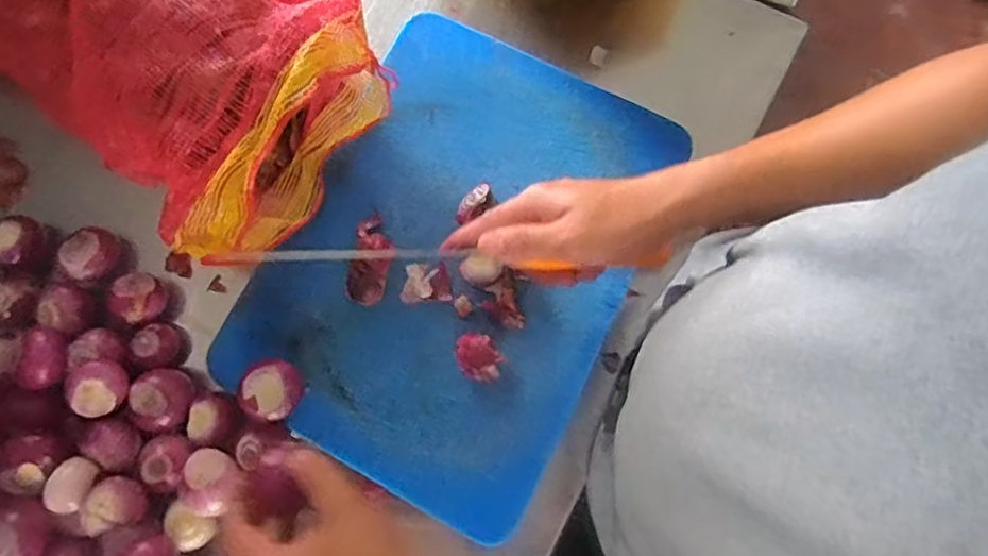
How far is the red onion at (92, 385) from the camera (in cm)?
54.2
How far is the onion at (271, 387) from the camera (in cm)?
52.7
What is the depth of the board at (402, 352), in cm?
57.6
